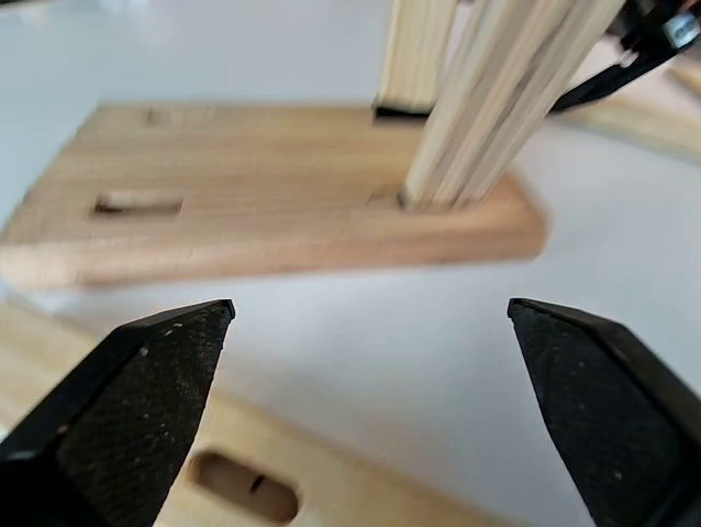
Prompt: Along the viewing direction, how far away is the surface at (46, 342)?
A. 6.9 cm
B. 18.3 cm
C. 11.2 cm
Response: C. 11.2 cm

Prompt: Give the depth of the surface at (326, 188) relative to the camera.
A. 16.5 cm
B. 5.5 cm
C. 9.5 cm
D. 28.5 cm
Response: A. 16.5 cm

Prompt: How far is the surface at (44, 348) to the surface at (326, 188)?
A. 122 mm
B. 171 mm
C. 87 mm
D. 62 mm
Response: A. 122 mm

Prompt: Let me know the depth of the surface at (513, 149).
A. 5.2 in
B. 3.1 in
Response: A. 5.2 in

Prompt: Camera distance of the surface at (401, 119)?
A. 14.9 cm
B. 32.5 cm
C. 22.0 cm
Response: C. 22.0 cm

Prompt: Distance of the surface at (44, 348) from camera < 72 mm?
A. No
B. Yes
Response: A. No

